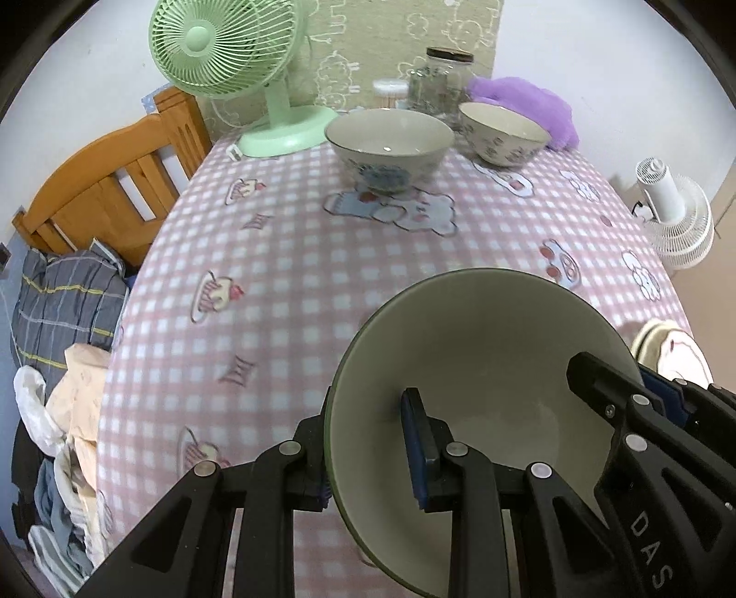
[request] Pick the nearer of the spot at pixel (366, 389) and the spot at pixel (172, 298).
[reply] the spot at pixel (366, 389)
[request] The spot at pixel (257, 208) further away than the spot at pixel (470, 492)?
[reply] yes
[request] Distance of the spot at pixel (340, 414) from the lens (centimetres)?
[reply] 8.2cm
[request] Depth comparison between the spot at pixel (598, 366) and the spot at pixel (195, 314): which is farther?
[reply] the spot at pixel (195, 314)
